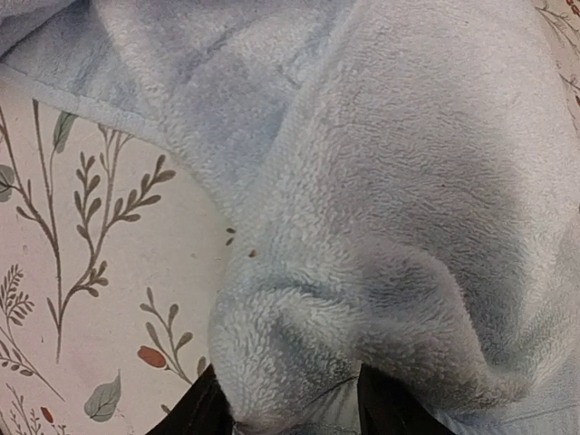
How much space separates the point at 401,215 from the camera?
0.091m

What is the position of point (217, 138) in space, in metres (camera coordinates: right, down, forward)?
(-0.023, -0.024, 0.092)

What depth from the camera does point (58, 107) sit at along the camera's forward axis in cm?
8.7

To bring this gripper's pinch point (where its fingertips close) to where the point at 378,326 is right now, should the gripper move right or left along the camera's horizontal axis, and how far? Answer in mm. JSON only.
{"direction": "right", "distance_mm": 23}

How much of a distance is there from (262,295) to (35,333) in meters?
0.096

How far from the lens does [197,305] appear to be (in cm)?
9.3

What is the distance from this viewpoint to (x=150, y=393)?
91mm

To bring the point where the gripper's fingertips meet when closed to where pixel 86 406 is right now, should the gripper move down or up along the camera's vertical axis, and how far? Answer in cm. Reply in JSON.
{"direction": "down", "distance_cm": 2.4}

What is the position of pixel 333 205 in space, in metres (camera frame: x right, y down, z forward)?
(0.012, -0.003, 0.090)

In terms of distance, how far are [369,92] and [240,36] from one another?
46 mm

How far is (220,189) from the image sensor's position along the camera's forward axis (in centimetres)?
9.3

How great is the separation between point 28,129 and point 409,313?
149 mm

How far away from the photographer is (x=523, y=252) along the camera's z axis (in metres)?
0.090

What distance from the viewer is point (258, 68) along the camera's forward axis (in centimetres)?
9.1

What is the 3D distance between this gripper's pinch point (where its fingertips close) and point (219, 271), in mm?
42

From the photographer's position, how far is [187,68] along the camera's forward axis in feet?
0.294

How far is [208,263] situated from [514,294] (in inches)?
4.26

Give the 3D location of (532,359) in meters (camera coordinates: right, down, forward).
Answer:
(0.095, 0.057, 0.087)

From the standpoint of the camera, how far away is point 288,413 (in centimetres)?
8.0

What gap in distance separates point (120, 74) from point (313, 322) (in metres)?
0.103

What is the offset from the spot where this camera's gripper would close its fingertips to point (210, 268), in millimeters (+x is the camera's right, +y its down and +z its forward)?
(-27, -36, 1)

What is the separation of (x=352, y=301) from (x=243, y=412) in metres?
0.046
